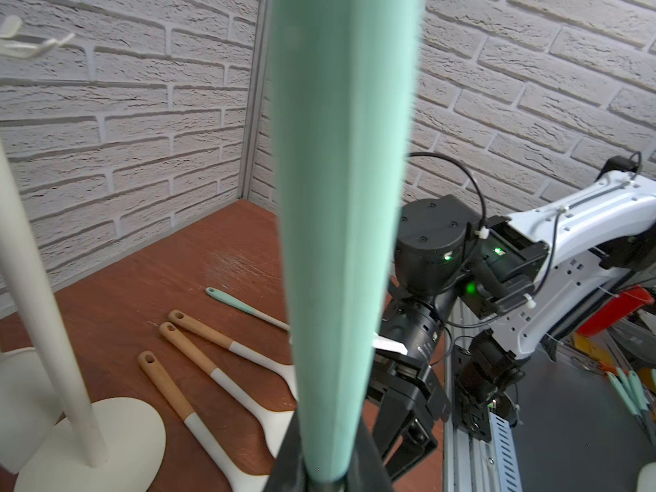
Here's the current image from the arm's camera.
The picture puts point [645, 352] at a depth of 34 in.
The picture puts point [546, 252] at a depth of 11 in.
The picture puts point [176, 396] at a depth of 16 in.
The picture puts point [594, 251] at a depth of 15 in.
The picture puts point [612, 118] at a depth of 22 in.
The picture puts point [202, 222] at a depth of 29 in.
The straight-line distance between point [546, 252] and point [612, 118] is 19 in.
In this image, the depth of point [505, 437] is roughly 20 in.
